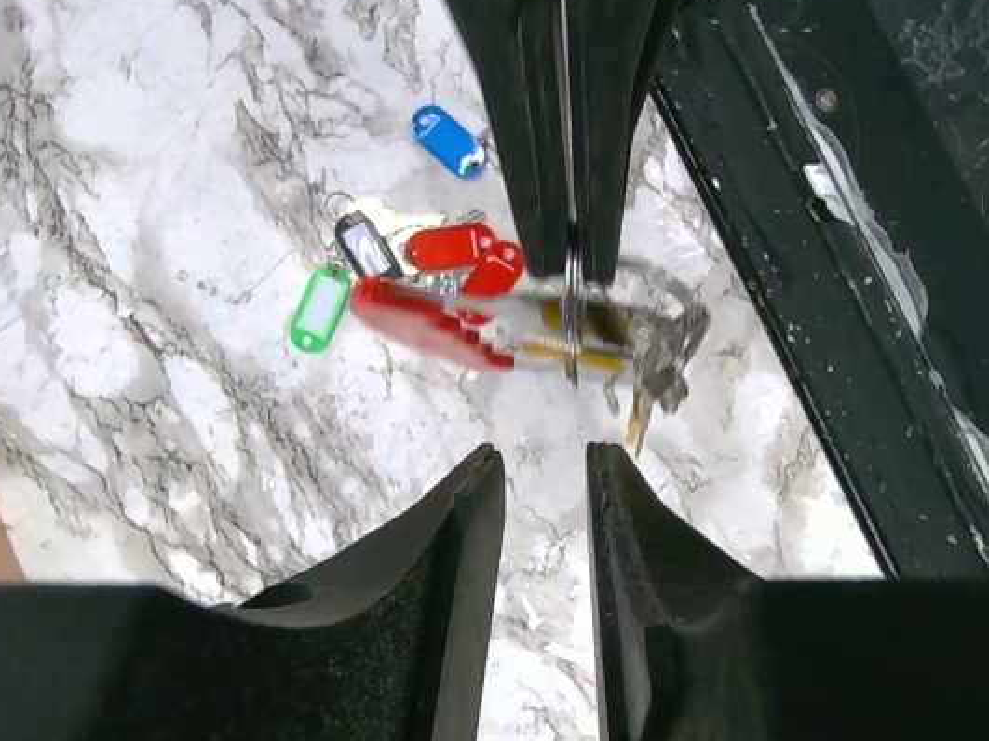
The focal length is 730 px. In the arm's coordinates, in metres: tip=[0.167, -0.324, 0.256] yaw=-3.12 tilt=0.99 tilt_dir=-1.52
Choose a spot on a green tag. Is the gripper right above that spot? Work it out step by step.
Green tag: pixel (326, 293)
Going straight down, the gripper lands at: (585, 456)
Error right in the picture ≈ -0.136 m
Error up in the picture ≈ 0.086 m
Picture right, in the arm's axes = (cos(yaw), sin(yaw)) = (cos(-3.12), sin(-3.12)) = (-1.000, -0.022)
Picture up, in the arm's axes = (-sin(yaw), cos(yaw)) = (0.022, -1.000)
Move = error right × picture right + error up × picture up = -0.136 × (-1.000, -0.022) + 0.086 × (0.022, -1.000) = (0.138, -0.083) m
New position = tip + move = (0.167, -0.324) + (0.138, -0.083) = (0.305, -0.407) m
Distance to move = √(0.138² + (-0.083)²) = 0.161 m
Lined up (within 0.02 m)? 0.161 ≥ 0.02, so no
